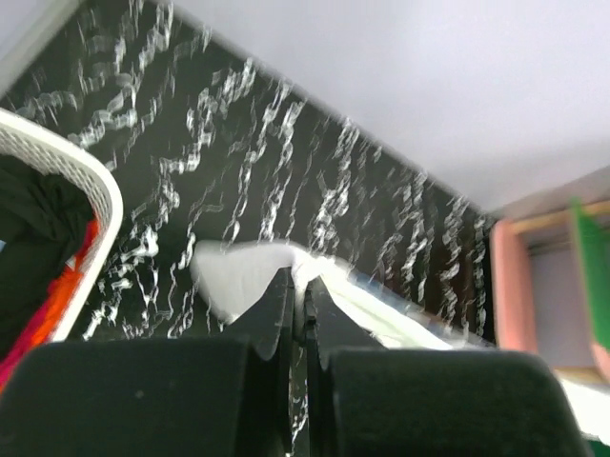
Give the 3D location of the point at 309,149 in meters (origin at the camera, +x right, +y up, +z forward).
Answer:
(0.005, 0.159, 0.718)

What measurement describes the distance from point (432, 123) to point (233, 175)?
0.418 meters

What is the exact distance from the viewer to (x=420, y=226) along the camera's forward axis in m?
0.825

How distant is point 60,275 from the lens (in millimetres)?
393

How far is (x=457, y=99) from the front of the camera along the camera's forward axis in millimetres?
686

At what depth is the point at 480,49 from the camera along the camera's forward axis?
59.3cm

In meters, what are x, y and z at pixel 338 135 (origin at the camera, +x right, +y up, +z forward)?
(0.067, 0.201, 0.775)

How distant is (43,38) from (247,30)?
31.0 centimetres

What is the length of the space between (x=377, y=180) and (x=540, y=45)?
1.172ft

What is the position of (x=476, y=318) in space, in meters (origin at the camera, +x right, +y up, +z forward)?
(0.381, -0.195, 0.830)

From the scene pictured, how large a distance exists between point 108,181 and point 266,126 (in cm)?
33.1

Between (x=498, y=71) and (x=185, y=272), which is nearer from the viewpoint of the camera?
(x=185, y=272)

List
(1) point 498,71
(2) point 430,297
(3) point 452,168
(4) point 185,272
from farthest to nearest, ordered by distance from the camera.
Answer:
(3) point 452,168 → (2) point 430,297 → (1) point 498,71 → (4) point 185,272

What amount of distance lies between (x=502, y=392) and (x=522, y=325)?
0.972m

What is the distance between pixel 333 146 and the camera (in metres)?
0.756

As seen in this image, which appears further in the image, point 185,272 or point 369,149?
point 369,149

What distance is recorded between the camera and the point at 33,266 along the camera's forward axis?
355mm

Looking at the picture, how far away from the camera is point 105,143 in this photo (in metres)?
0.518

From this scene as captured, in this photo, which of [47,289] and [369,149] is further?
[369,149]

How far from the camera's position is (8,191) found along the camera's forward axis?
34.8 centimetres

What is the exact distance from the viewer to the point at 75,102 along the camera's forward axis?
0.513m

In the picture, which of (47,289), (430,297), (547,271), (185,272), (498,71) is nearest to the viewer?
(47,289)

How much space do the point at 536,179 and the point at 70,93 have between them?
35.43 inches
